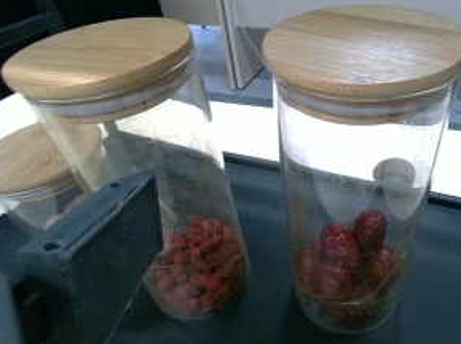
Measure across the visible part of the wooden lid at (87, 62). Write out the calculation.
True size ≈ 6.3 cm
Endpoints: (5, 81), (190, 40)
Apparent size = √((190 - 5)² + (81 - 40)²) = 189 px
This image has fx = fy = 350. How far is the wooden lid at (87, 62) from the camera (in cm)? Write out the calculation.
Depth = focal length × true size / apparent size = 350 × 6.3 / 189 = 11.7 cm
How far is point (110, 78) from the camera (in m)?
0.11
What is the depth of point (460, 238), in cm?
23.7
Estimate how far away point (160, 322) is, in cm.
21.0
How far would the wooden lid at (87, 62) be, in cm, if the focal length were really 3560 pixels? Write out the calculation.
Depth = focal length × true size / apparent size = 3560 × 6.3 / 189 = 118.7 cm
